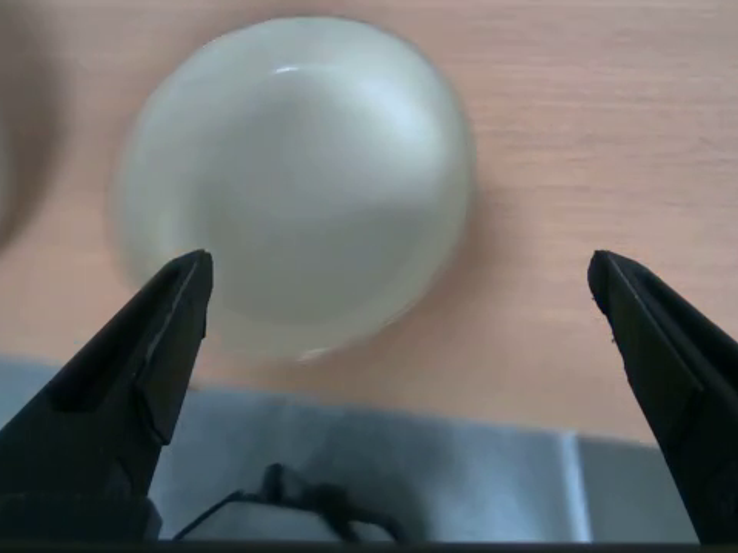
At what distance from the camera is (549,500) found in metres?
0.178

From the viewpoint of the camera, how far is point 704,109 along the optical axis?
21.6 cm

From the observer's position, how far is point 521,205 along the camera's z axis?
211 millimetres

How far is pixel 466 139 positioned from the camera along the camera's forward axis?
216 mm

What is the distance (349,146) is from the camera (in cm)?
22.6

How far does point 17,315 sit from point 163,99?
0.402 feet

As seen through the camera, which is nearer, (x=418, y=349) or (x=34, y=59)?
(x=418, y=349)

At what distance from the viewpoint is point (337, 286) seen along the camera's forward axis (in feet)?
0.685

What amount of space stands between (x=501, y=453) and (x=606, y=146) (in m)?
0.137

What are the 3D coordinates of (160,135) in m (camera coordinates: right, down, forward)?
(-0.102, -0.069, 0.242)

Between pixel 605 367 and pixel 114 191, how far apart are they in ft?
0.748

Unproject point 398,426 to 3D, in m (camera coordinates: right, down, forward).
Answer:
(0.011, 0.057, 0.189)

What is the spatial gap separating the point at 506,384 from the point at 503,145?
0.344 ft

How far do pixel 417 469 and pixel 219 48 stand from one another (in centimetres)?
22.3

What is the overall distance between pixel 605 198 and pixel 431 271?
0.079m

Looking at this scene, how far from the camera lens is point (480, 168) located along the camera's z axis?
0.719 ft

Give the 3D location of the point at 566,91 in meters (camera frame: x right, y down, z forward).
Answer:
(0.090, -0.085, 0.227)

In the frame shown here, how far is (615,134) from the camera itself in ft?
0.711

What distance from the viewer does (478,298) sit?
201mm
